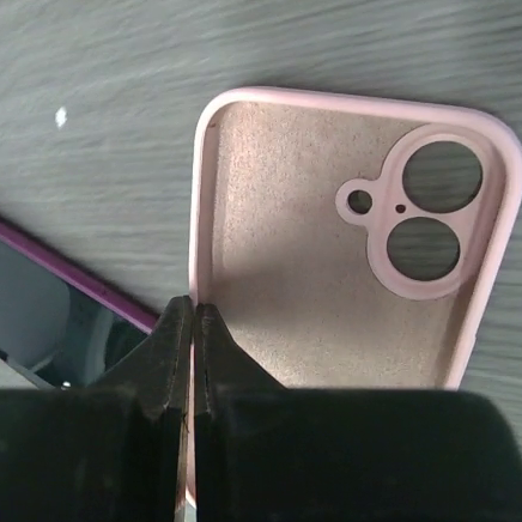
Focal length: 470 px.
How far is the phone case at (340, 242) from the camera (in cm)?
11.8
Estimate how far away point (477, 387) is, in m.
0.116
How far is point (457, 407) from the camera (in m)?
0.033
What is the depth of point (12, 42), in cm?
16.1
